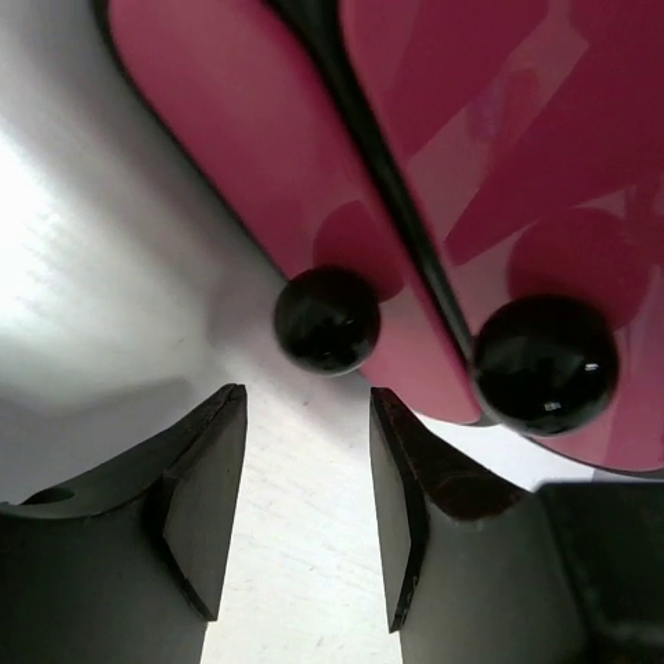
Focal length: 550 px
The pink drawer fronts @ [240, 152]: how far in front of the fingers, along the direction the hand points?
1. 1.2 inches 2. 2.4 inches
1. 1.2 inches
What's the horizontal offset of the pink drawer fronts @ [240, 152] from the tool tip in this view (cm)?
1.5 centimetres left
